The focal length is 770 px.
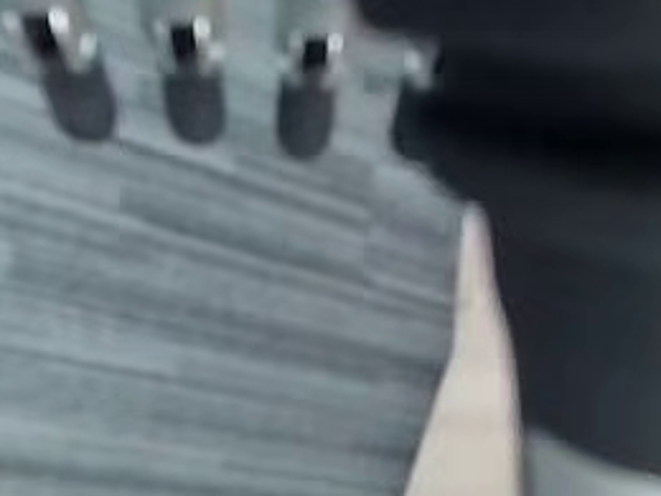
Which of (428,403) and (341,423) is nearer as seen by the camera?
(341,423)

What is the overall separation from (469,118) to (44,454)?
582 millimetres

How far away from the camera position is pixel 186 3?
140mm

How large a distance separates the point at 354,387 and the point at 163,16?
1.979 ft

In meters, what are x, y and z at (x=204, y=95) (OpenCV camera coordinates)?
(-0.029, -0.034, 0.175)

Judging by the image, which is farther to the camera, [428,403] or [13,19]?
[428,403]

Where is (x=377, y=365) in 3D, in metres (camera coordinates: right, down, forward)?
(0.045, 0.112, 0.737)

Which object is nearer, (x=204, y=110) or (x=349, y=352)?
(x=204, y=110)

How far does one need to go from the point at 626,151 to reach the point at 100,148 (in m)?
0.632

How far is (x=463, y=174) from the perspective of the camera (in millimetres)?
61

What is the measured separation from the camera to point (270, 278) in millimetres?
698

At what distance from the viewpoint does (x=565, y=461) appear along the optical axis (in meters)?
0.061

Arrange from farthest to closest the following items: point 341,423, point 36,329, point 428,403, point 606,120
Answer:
point 428,403, point 341,423, point 36,329, point 606,120

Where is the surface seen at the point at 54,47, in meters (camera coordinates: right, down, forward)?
(-0.054, -0.039, 0.150)

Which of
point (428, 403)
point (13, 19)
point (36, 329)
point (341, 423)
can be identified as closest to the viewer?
point (13, 19)

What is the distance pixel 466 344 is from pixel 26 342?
41.1cm

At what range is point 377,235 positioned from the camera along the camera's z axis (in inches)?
30.28

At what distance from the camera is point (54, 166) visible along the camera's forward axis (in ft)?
2.028

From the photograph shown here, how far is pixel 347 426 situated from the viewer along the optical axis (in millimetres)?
707

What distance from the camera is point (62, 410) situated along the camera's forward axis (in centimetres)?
58.1

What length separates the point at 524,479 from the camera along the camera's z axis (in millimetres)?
68

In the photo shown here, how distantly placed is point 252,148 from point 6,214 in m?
0.229

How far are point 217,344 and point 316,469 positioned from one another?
0.146 metres
